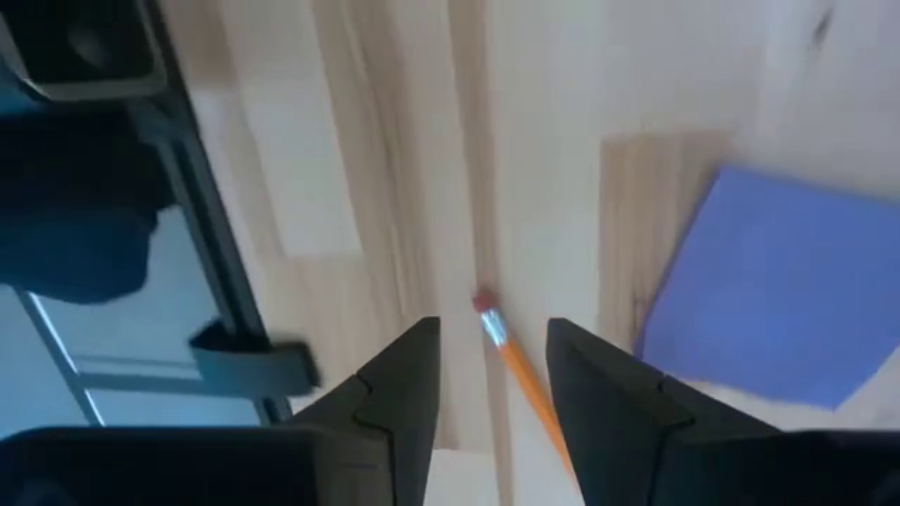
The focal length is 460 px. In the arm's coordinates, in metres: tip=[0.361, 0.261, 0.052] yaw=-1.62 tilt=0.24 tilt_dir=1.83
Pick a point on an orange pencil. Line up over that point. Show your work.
Orange pencil: pixel (483, 301)
Going straight down, the gripper lands at: (520, 239)
Gap right in the image ≈ -0.013 m
Gap up in the image ≈ -0.025 m
Image right, in the arm's axes = (cos(yaw), sin(yaw)) = (cos(-1.62), sin(-1.62)) = (-0.049, -0.999)
Image up, in the arm's axes = (-sin(yaw), cos(yaw)) = (0.999, -0.049)
Move = gap right * image right + gap up * image up = -0.013 * (-0.049, -0.999) + (-0.025) * (0.999, -0.049) = (-0.024, 0.014) m
Target = tip + move = (0.361, 0.261) + (-0.024, 0.014) = (0.337, 0.275) m
Length of the move = sqrt((-0.024)^2 + 0.014^2) = 0.028 m
Lined up to begin with (within 0.02 m)? 0.028 >= 0.02, so no
